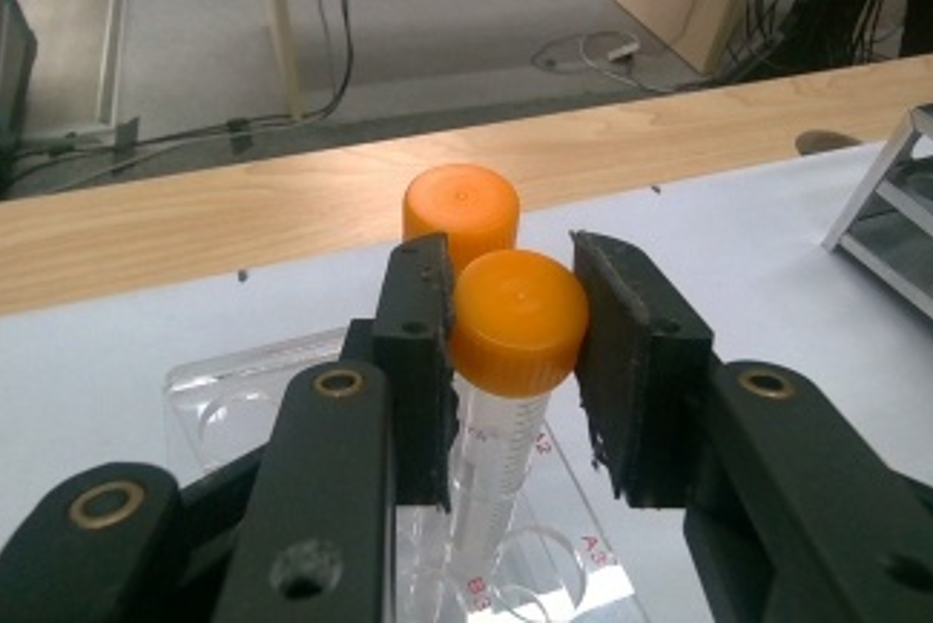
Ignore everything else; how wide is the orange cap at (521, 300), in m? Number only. 0.017
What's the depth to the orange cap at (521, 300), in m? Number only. 0.082
